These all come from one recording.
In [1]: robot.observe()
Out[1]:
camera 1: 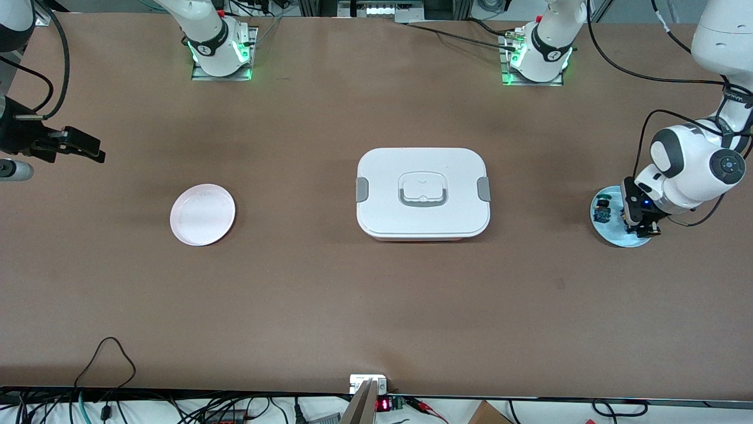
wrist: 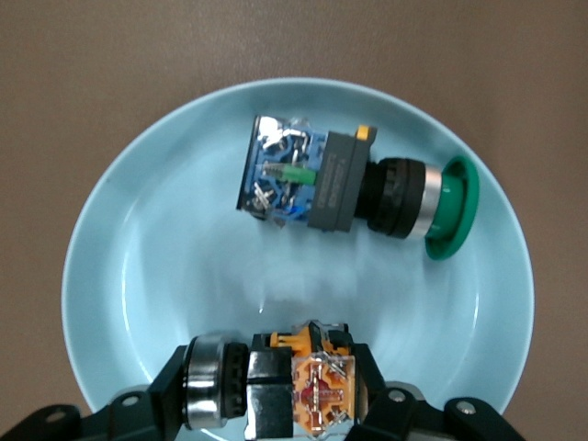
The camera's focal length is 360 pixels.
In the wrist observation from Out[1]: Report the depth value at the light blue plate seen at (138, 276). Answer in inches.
6.1
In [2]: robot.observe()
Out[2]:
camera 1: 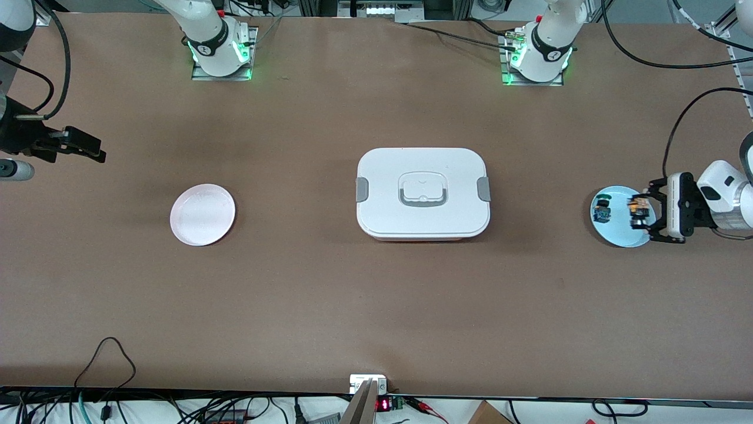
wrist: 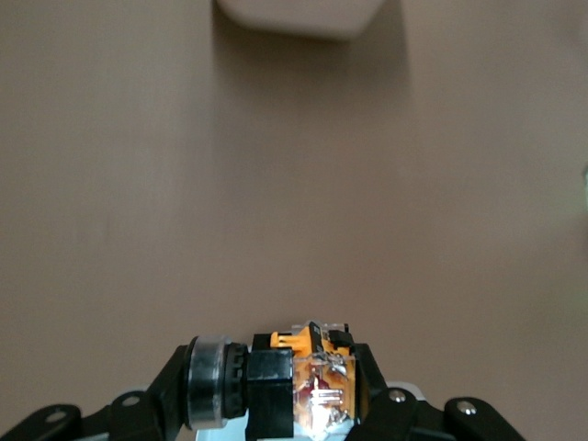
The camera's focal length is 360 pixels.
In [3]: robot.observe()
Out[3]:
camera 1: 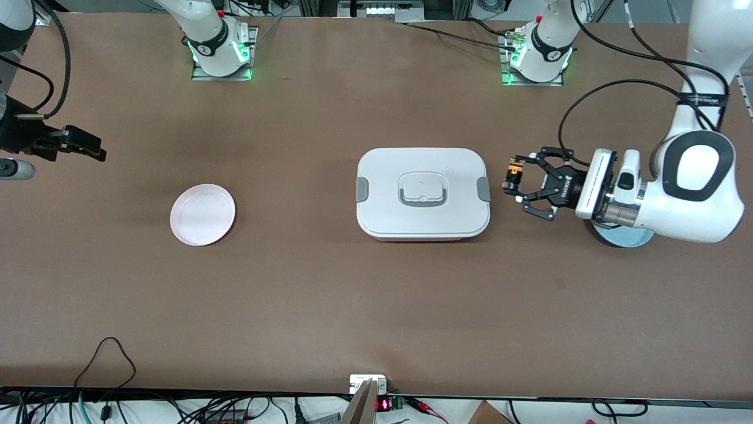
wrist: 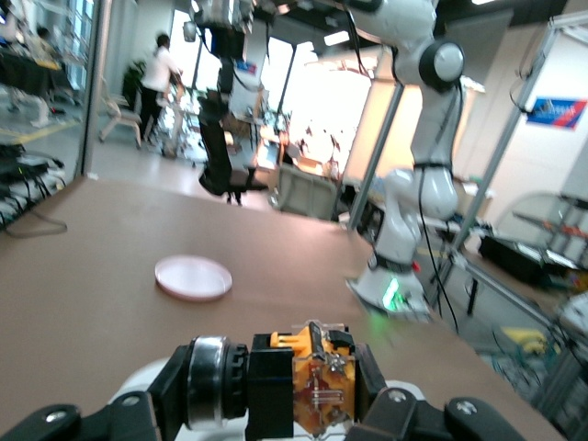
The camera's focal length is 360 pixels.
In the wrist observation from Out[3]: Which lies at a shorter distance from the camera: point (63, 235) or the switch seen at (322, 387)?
switch seen at (322, 387)
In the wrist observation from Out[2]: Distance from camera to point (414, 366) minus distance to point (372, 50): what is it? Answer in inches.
-2.9
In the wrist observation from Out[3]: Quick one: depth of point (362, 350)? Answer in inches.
5.8
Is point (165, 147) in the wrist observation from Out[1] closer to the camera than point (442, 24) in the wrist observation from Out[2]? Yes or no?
yes
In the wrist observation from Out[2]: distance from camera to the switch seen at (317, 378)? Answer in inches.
5.2
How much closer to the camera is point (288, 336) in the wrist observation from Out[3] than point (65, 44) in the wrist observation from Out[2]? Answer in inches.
8.8
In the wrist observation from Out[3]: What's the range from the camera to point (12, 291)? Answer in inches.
26.3
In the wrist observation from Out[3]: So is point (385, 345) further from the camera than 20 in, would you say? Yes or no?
yes
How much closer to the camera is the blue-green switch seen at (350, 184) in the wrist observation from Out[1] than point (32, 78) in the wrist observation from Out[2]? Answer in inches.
9.2
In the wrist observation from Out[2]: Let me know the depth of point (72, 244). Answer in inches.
13.0
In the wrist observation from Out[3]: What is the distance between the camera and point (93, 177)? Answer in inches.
55.5
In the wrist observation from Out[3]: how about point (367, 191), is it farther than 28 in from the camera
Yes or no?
yes
